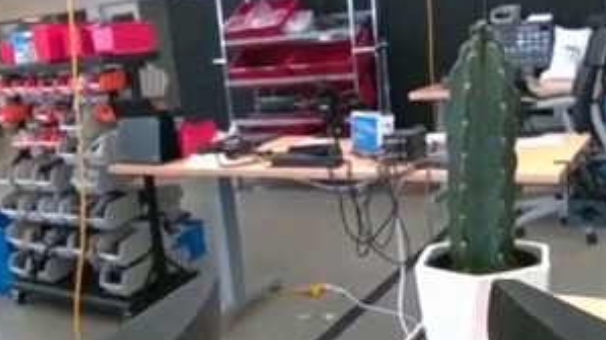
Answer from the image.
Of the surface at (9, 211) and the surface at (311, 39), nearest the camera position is the surface at (9, 211).
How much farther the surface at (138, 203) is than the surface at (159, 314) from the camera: 2.99 m.
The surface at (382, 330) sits 2.75 m from the camera.
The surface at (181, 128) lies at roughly 2.80 m from the camera.
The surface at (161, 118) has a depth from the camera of 2.69 m.
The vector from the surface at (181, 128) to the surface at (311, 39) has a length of 2.31 m.
